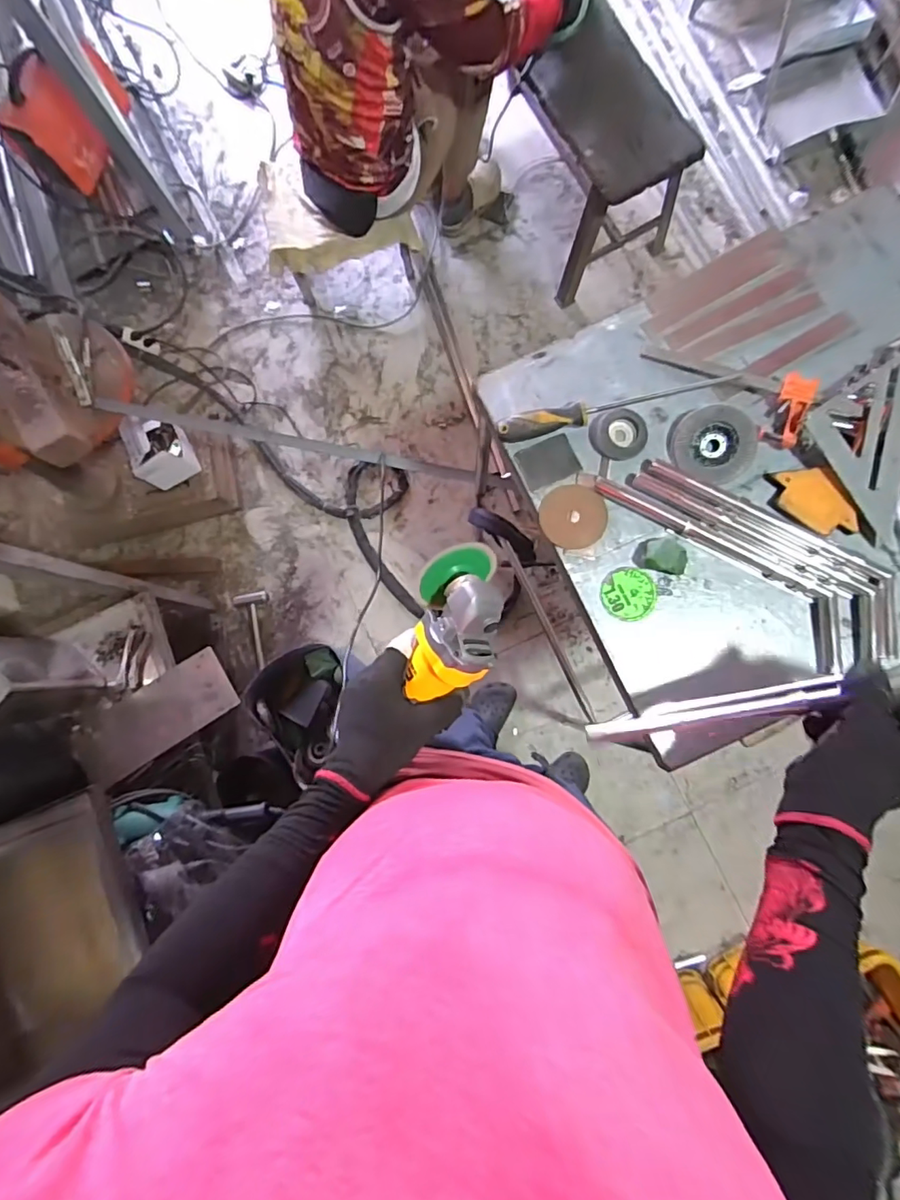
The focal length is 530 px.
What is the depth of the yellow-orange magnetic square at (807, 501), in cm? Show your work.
Endpoints: (773, 504), (851, 504)
True span ≈ 9.4 cm
Apparent span = 851 − 773 = 78 px
Depth = focal length × true span / apparent span = 530 × 9.4 / 78 = 63.9 cm
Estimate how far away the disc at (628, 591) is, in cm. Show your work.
Endpoints: (599, 594), (658, 594)
True span ≈ 7.3 cm
Apparent span = 658 − 599 = 59 px
Depth = focal length × true span / apparent span = 530 × 7.3 / 59 = 65.6 cm
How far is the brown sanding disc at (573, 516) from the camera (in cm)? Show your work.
Endpoints: (538, 516), (608, 517)
True span ≈ 8.8 cm
Apparent span = √((608 − 538)² + (517 − 516)²) = 70 px
Depth = focal length × true span / apparent span = 530 × 8.8 / 70 = 66.6 cm
